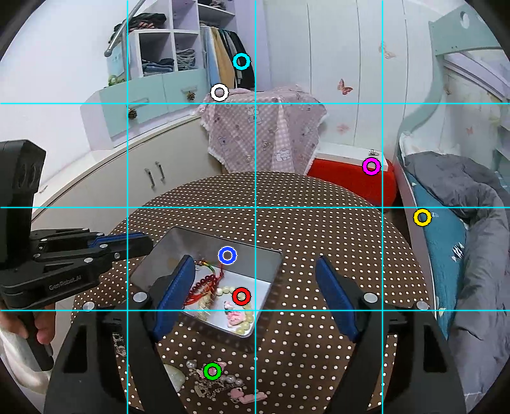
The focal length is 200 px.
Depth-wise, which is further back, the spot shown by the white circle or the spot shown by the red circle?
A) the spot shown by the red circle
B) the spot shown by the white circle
B) the spot shown by the white circle
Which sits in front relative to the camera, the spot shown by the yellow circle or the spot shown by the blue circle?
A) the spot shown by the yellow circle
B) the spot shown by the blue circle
B) the spot shown by the blue circle
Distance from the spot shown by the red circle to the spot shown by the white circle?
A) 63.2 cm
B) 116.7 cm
B) 116.7 cm
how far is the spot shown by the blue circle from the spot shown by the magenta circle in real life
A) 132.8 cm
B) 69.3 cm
A) 132.8 cm
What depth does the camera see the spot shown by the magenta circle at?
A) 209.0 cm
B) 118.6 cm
B) 118.6 cm
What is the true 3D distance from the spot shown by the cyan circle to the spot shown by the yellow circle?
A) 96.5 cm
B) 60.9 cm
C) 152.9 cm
C) 152.9 cm
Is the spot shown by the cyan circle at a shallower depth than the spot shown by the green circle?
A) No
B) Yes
A) No
